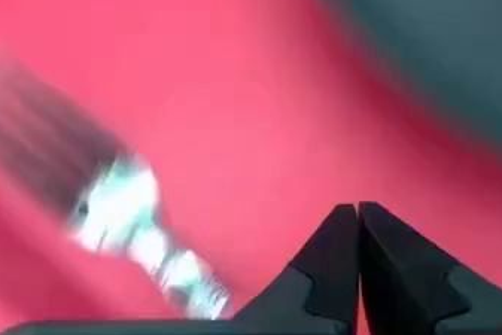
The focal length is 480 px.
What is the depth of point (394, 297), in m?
0.074
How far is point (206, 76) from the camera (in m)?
0.167
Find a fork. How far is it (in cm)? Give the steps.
Position in the image: (23, 122)
Edges: (67, 219), (129, 151)
Apparent size = sqrt((129 - 67)**2 + (219 - 151)**2) = 92 px
Physical size ~ 2.9 cm
Depth = focal length * physical size / apparent size = 480 * 2.9 / 92 = 15.1 cm
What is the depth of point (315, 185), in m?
0.159
